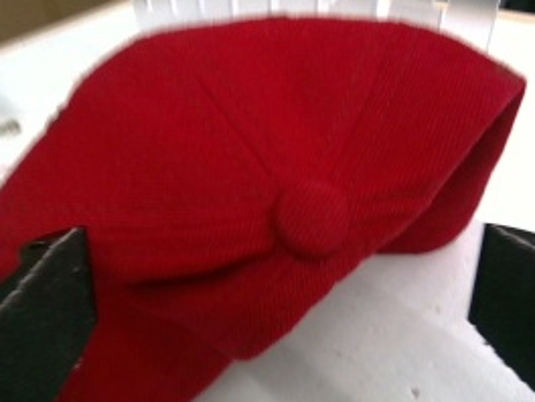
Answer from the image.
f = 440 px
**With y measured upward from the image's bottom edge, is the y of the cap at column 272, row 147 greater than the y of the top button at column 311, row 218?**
yes

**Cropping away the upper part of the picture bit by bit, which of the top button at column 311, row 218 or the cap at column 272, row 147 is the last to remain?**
the top button

